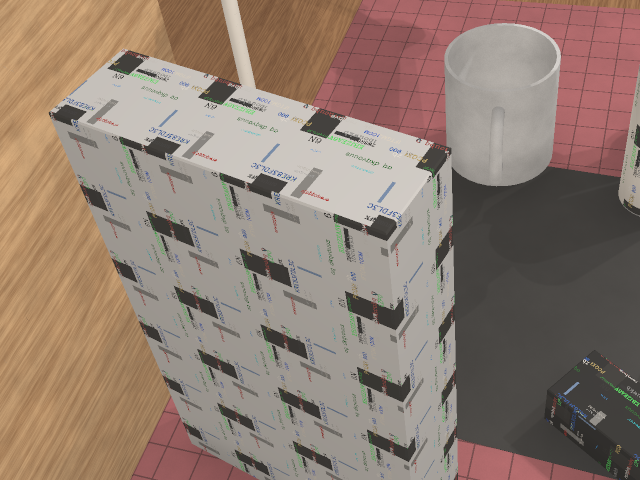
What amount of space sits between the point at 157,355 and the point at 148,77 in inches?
7.67

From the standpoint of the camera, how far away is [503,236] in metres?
0.728

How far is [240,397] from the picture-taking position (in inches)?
20.69

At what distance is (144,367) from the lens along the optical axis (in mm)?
1219

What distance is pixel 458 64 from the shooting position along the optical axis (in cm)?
76.6

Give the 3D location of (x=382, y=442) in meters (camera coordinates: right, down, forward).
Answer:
(0.032, 0.104, 0.463)

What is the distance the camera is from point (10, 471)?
3.141ft

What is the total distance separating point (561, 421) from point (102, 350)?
2.180 feet

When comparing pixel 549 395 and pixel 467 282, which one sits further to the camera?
pixel 467 282

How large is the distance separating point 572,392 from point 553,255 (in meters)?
0.154

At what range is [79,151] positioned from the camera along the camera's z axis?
42.6 cm

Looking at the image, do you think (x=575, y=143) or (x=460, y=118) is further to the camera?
(x=575, y=143)

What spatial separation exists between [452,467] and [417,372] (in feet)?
0.477

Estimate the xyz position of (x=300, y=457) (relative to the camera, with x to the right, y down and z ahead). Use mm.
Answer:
(-12, 129, 539)

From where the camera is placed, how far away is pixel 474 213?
749mm

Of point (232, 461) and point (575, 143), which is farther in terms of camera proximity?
point (575, 143)

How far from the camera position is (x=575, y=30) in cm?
90.4

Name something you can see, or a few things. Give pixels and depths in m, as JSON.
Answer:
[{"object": "box", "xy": [277, 269], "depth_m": 0.401}]
